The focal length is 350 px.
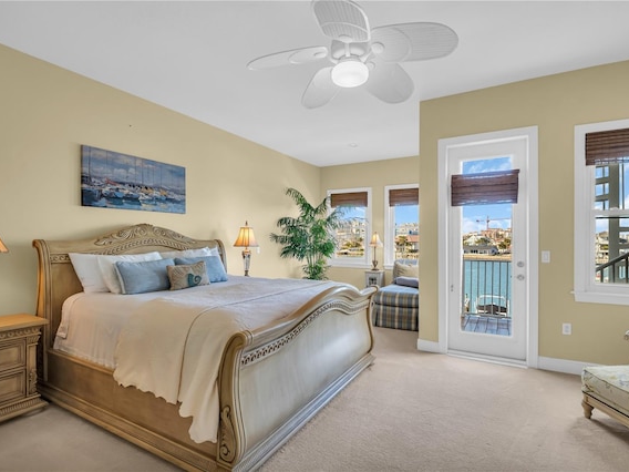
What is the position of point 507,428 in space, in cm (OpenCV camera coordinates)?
(129, 129, 231)

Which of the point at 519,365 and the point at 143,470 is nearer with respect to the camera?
the point at 143,470

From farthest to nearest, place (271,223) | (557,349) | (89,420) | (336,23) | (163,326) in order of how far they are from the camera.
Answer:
1. (271,223)
2. (557,349)
3. (89,420)
4. (163,326)
5. (336,23)

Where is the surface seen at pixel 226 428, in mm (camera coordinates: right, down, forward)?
(-442, 965, 1741)

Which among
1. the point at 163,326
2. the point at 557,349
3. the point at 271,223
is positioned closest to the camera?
the point at 163,326

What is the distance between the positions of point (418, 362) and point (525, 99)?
2845 millimetres

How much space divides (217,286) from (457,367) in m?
2.47

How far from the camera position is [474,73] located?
3237 millimetres

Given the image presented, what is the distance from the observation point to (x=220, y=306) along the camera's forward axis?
2111mm

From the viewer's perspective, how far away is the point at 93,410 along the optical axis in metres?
2.38

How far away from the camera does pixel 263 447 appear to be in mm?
1921

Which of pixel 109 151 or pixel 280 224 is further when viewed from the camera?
pixel 280 224

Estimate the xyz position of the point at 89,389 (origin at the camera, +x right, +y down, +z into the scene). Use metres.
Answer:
(-1.58, 1.08, 2.44)

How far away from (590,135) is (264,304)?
329cm

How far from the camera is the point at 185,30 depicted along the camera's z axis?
2.57m

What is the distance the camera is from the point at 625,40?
270 cm

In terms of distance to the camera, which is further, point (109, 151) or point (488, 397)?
point (109, 151)

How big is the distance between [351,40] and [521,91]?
2513 millimetres

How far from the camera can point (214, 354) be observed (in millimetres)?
1784

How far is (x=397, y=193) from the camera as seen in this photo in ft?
21.1

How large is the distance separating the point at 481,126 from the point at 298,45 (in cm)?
210

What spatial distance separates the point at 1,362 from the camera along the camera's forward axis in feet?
7.91

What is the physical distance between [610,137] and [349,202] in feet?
13.9
